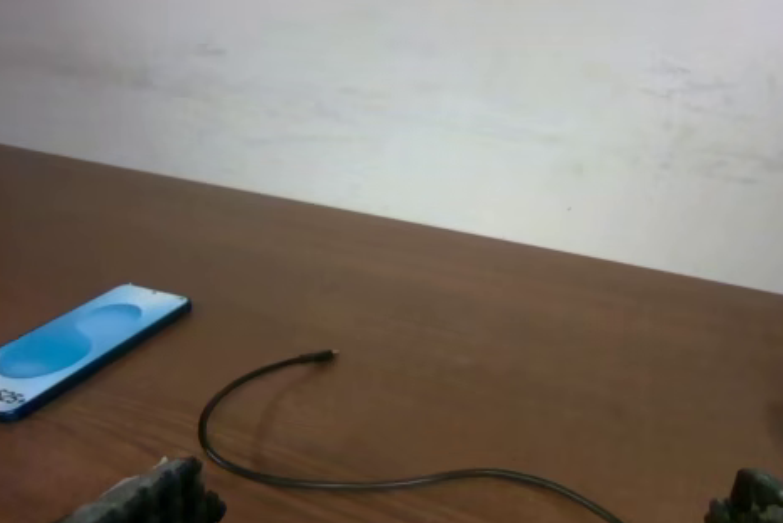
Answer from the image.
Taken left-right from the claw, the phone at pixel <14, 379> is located 31 cm left.
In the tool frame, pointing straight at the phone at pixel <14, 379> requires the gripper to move down.
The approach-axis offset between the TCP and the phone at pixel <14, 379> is 23 cm.
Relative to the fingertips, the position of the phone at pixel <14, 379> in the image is higher.
